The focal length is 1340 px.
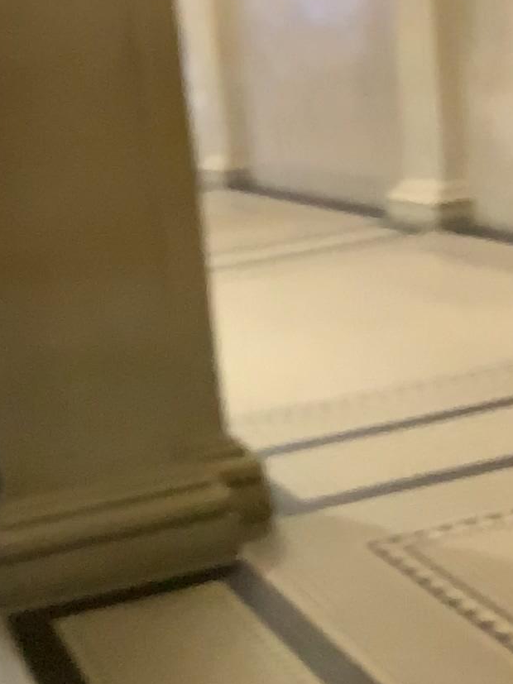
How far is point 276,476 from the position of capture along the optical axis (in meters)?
4.38

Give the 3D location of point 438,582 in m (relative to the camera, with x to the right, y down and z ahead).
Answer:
(0.48, 0.63, 3.51)

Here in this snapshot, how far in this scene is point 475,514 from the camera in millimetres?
3989

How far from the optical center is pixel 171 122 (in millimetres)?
3743

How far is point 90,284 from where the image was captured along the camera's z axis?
366cm

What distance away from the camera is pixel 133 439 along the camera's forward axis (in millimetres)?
3801

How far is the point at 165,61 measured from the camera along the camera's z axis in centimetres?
373

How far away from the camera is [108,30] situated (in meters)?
3.65

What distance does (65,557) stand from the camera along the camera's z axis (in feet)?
12.0

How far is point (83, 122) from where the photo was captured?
359cm
